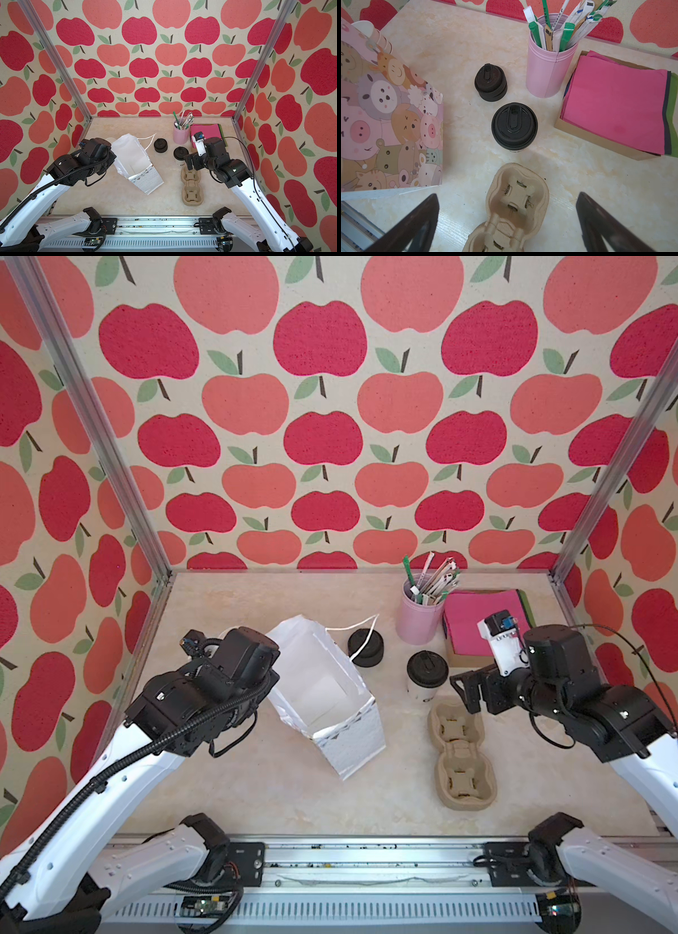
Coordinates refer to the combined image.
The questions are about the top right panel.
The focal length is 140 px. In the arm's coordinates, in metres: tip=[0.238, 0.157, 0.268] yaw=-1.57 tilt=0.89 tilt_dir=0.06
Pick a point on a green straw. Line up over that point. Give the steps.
Green straw: at (545, 12)
Going straight down, the gripper lands at: (514, 193)
Offset right in the picture ≈ 0.075 m
Offset up in the picture ≈ 0.326 m
Picture right, in the arm's axes = (cos(yaw), sin(yaw)) = (cos(-1.57), sin(-1.57)) = (0.001, -1.000)
Picture up, in the arm's axes = (-sin(yaw), cos(yaw)) = (1.000, 0.001)
Move = offset right × picture right + offset up × picture up = 0.075 × (0.001, -1.000) + 0.326 × (1.000, 0.001) = (0.326, -0.075) m
Goal = tip + move = (0.238, 0.157) + (0.326, -0.075) = (0.564, 0.082) m
Distance to move = √(0.326² + (-0.075)²) = 0.335 m
Lined up to begin with (within 0.02 m)? 0.335 ≥ 0.02, so no
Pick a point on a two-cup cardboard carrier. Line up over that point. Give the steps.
Two-cup cardboard carrier: at (518, 194)
Going straight down, the gripper lands at: (514, 193)
Offset right in the picture ≈ 0.010 m
Offset up in the picture ≈ -0.001 m
Picture right, in the arm's axes = (cos(yaw), sin(yaw)) = (cos(-1.57), sin(-1.57)) = (0.001, -1.000)
Picture up, in the arm's axes = (-sin(yaw), cos(yaw)) = (1.000, 0.001)
Move = offset right × picture right + offset up × picture up = 0.010 × (0.001, -1.000) + (-0.001) × (1.000, 0.001) = (-0.001, -0.010) m
Goal = tip + move = (0.238, 0.157) + (-0.001, -0.010) = (0.237, 0.147) m
Distance to move = √((-0.001)² + (-0.010)²) = 0.010 m
Lined up to begin with (within 0.02 m)? 0.010 < 0.02, so yes
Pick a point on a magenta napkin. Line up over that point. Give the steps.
Magenta napkin: at (616, 104)
Going straight down, the gripper lands at: (514, 193)
Offset right in the picture ≈ 0.247 m
Offset up in the picture ≈ 0.183 m
Picture right, in the arm's axes = (cos(yaw), sin(yaw)) = (cos(-1.57), sin(-1.57)) = (0.001, -1.000)
Picture up, in the arm's axes = (-sin(yaw), cos(yaw)) = (1.000, 0.001)
Move = offset right × picture right + offset up × picture up = 0.247 × (0.001, -1.000) + 0.183 × (1.000, 0.001) = (0.183, -0.247) m
Goal = tip + move = (0.238, 0.157) + (0.183, -0.247) = (0.421, -0.090) m
Distance to move = √(0.183² + (-0.247)²) = 0.307 m
Lined up to begin with (within 0.02 m)? 0.307 ≥ 0.02, so no
